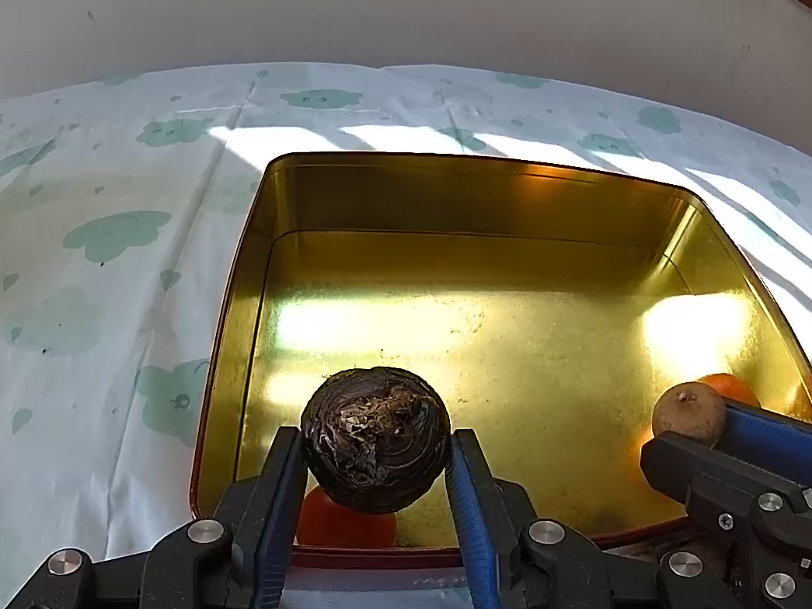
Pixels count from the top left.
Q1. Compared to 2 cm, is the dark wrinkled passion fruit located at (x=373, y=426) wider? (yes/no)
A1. yes

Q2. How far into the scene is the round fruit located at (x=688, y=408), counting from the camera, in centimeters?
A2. Looks like 11.7 cm.

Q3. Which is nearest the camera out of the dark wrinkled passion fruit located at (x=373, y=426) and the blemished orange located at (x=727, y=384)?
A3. The dark wrinkled passion fruit, by the look of it.

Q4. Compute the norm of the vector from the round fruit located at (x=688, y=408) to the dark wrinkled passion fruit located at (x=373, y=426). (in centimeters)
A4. ~9.4 cm

